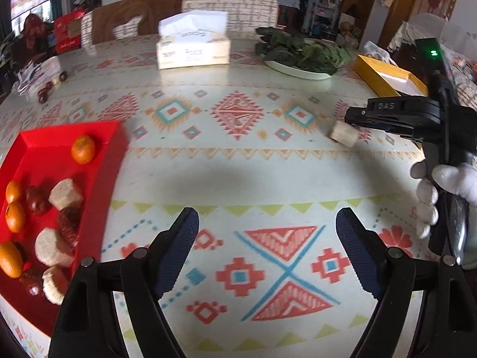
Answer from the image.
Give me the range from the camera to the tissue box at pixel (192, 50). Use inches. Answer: Estimated at 12.9 in.
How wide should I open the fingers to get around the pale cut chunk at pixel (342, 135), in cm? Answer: I'd put it at 3.7 cm.
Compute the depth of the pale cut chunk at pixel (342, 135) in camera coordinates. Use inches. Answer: The camera is 10.0 in from the pale cut chunk at pixel (342, 135).
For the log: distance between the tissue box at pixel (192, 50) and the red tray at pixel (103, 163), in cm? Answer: About 26.6 cm.
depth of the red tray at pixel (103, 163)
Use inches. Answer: It's about 5.9 in away.
